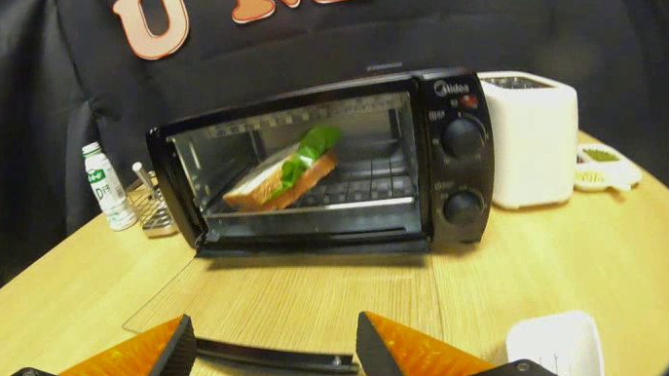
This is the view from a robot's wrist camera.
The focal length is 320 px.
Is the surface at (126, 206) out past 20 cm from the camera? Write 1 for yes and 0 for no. 1
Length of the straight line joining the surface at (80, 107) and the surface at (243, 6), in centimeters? That's roughly 66.0 cm.
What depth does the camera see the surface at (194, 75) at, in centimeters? It's about 72.5 cm away.
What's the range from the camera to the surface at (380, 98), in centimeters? Looks like 24.1 cm.
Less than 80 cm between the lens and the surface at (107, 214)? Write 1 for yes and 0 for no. 1
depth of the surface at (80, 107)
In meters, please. About 0.762 m.
